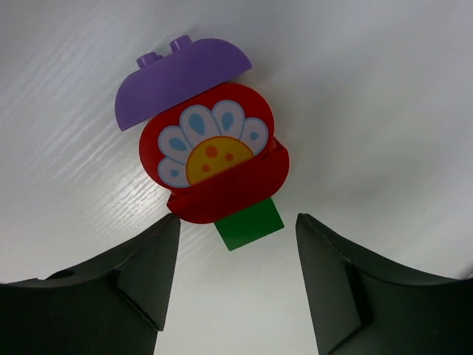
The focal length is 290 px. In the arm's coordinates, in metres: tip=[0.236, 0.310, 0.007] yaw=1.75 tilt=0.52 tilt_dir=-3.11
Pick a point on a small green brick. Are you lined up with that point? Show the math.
Small green brick: at (259, 221)
Spot straight below the gripper: (236, 223)
Offset right in the picture ≈ 0.011 m
Offset up in the picture ≈ 0.001 m
Picture right, in the arm's axes = (cos(yaw), sin(yaw)) = (cos(1.75), sin(1.75)) = (-0.178, 0.984)
Picture up, in the arm's axes = (-sin(yaw), cos(yaw)) = (-0.984, -0.178)
Move = offset right · picture right + offset up · picture up = 0.011 · (-0.178, 0.984) + 0.001 · (-0.984, -0.178) = (-0.003, 0.011) m
Goal = tip + move = (0.236, 0.310) + (-0.003, 0.011) = (0.233, 0.321) m
Distance to move = √((-0.003)² + 0.011²) = 0.011 m
Lined up (within 0.02 m)? 0.011 < 0.02, so yes
